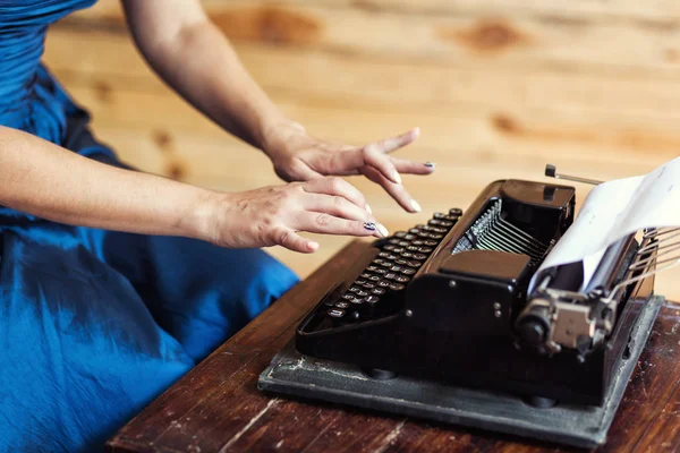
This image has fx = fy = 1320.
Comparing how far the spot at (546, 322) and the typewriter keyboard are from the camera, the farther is the typewriter keyboard.
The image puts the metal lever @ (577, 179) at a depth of 143 centimeters.
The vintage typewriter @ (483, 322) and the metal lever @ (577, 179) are 29 centimeters apart.
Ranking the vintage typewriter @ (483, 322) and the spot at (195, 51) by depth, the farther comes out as the spot at (195, 51).
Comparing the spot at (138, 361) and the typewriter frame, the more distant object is the spot at (138, 361).
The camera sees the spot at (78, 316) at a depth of 140 centimeters.
